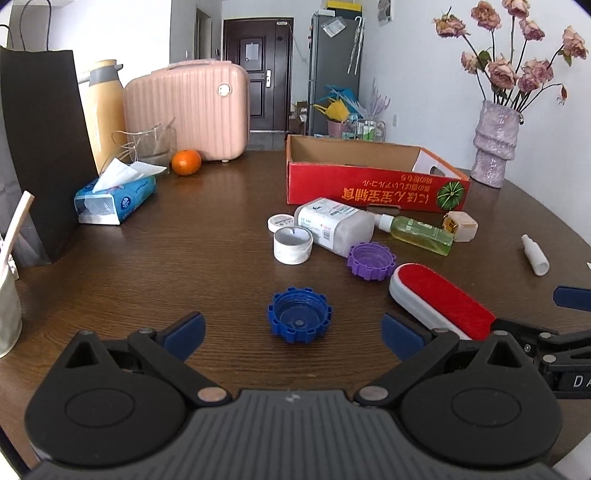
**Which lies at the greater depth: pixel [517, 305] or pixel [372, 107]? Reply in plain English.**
My answer is pixel [372, 107].

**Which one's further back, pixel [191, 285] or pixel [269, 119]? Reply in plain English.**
Pixel [269, 119] is more distant.

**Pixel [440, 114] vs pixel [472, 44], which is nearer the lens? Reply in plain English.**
Pixel [472, 44] is closer.

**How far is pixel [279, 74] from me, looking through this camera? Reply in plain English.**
Its depth is about 13.3 ft.

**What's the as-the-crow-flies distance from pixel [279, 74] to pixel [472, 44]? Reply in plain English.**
My estimate is 13.0 ft.

